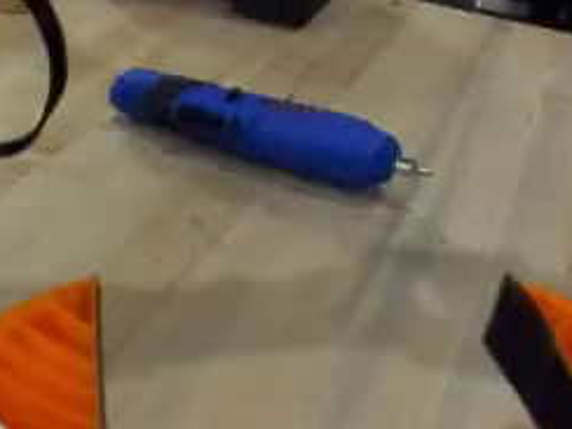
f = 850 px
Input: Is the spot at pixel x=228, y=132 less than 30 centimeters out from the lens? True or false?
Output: False
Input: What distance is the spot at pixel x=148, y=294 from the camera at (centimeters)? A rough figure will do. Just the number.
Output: 45
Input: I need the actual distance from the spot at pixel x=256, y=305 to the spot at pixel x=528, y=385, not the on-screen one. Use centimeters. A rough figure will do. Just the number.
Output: 30
